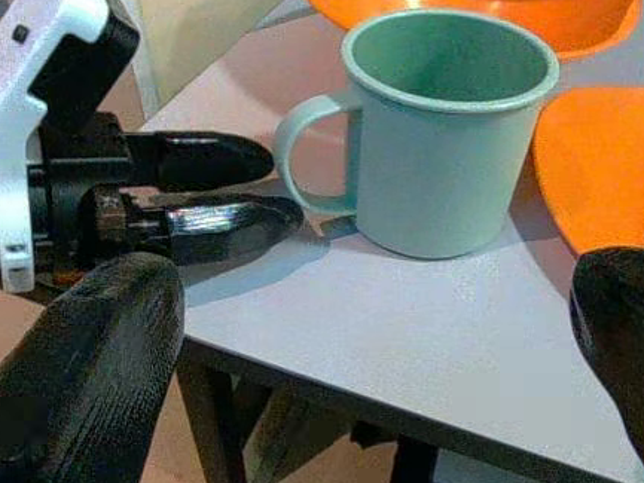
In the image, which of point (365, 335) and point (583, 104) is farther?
point (583, 104)

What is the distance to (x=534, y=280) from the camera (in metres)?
0.249

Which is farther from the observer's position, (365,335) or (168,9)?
(168,9)

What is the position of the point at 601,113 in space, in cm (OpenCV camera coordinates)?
(15.0, -6.9, 31.7)

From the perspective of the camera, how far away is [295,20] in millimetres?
429

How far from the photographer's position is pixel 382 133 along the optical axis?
22.4cm

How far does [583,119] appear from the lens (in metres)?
0.310

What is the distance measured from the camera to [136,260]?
95 mm

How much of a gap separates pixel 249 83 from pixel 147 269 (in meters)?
0.283

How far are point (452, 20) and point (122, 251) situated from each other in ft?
0.550

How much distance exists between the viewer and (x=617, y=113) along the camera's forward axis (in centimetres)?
32.0

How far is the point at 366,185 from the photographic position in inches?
9.76

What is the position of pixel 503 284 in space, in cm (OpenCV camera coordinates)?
(7.5, 1.8, 24.7)

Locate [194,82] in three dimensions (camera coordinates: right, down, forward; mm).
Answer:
(-76, -94, 356)

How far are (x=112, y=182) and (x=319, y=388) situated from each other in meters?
0.103

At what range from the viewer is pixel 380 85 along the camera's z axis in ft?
0.701

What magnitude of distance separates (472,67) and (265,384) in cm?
16.2

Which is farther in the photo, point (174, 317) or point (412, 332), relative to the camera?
point (412, 332)

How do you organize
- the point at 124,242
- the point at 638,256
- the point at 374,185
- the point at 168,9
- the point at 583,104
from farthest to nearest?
1. the point at 168,9
2. the point at 583,104
3. the point at 374,185
4. the point at 124,242
5. the point at 638,256

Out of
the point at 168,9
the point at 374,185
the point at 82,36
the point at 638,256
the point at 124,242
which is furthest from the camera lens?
the point at 168,9

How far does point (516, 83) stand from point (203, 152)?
5.33 inches

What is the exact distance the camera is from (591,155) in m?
0.293

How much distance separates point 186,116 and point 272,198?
0.113 metres
